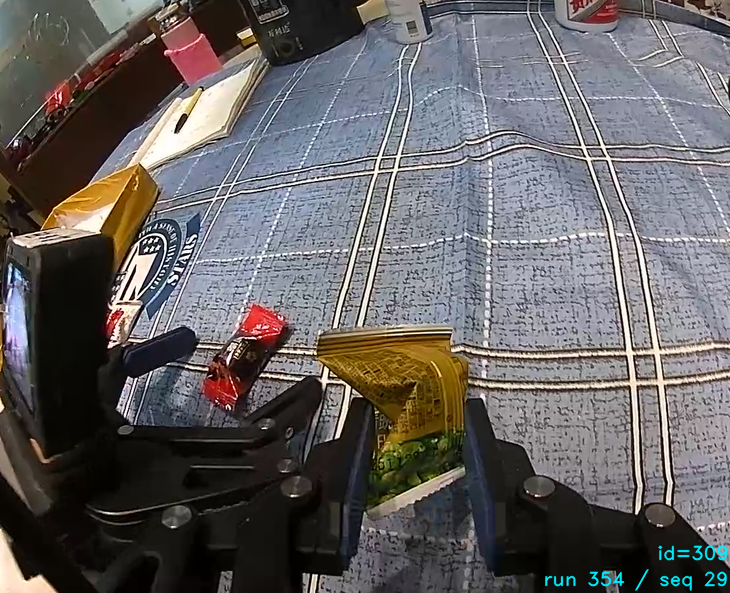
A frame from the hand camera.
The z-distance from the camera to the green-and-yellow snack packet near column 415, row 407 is 11.0cm.
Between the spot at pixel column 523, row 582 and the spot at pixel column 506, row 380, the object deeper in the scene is the spot at pixel column 506, row 380.
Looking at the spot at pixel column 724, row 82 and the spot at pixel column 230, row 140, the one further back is the spot at pixel column 230, row 140.
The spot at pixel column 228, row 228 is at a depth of 30.4cm.
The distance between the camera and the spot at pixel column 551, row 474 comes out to 14.2cm.
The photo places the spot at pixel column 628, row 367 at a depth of 15.3cm.
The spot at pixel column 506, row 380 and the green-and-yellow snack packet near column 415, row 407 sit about 7.9cm from each other.
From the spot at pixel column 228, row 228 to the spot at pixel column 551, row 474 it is 27.5cm.
